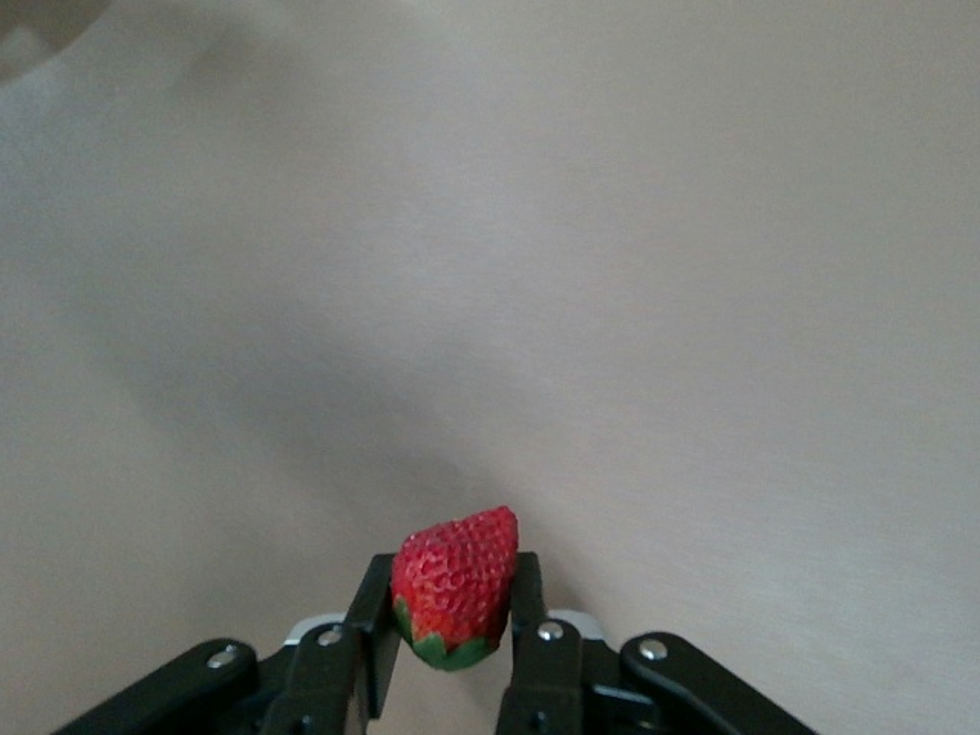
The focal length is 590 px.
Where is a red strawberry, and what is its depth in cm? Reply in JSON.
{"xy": [454, 567], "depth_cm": 12.8}
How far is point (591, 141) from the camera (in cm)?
21.0
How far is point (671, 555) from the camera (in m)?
0.175
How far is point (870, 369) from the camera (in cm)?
17.9
